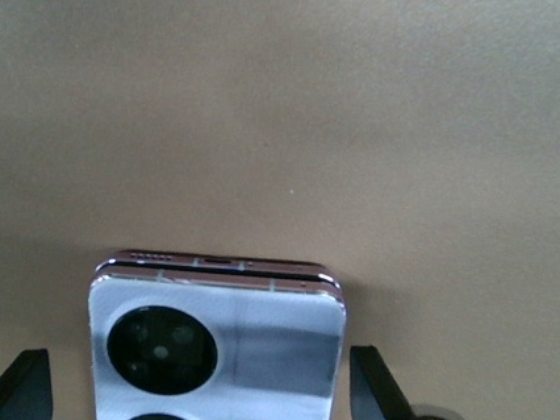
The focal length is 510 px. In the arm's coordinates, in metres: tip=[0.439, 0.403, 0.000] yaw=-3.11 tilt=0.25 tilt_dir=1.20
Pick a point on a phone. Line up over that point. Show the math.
Phone: at (214, 349)
Going straight down, the gripper lands at: (200, 356)
Offset right in the image: about 0.007 m
Offset up in the image: about 0.016 m
Image right, in the arm's axes = (cos(yaw), sin(yaw)) = (cos(-3.11), sin(-3.11)) = (-1.000, -0.032)
Image up, in the arm's axes = (-sin(yaw), cos(yaw)) = (0.032, -1.000)
Move = offset right * image right + offset up * image up = 0.007 * (-1.000, -0.032) + 0.016 * (0.032, -1.000) = (-0.006, -0.016) m
New position = tip + move = (0.439, 0.403) + (-0.006, -0.016) = (0.433, 0.387) m
Length of the move = sqrt((-0.006)^2 + (-0.016)^2) = 0.017 m
Lined up before moving (within 0.02 m)? 0.017 < 0.02, so yes
